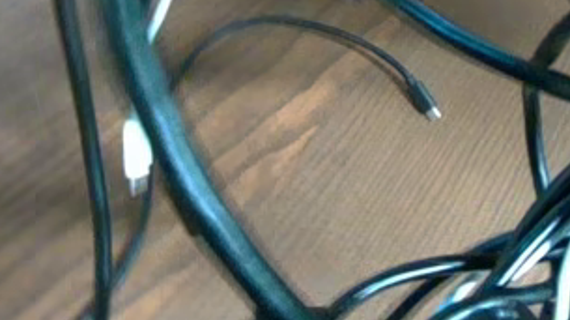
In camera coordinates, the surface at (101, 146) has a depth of 0.336 m.
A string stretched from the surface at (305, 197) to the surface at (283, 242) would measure 0.029 m.
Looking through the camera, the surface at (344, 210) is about 0.349 m away.
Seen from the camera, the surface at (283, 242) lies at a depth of 0.334 m.
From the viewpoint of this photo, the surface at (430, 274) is 0.326 m away.
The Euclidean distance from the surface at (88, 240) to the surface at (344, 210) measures 0.131 m.
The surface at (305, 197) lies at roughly 0.348 m from the camera.
